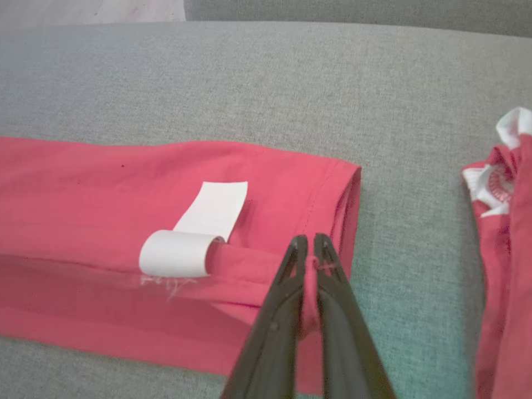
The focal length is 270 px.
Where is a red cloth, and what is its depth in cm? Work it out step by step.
Pixel: (61, 204)
Edge pixels: (149, 361), (156, 146)
Apparent size = sqrt((156 - 149)^2 + (361 - 146)^2) = 215 px
Physical size ≈ 12.4 cm
Distance from the camera = focal length * physical size / apparent size = 270 * 12.4 / 215 = 15.6 cm
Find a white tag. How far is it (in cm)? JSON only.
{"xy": [172, 254], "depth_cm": 9.8}
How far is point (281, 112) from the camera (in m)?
0.191
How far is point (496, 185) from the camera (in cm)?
13.0
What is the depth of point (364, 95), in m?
0.192
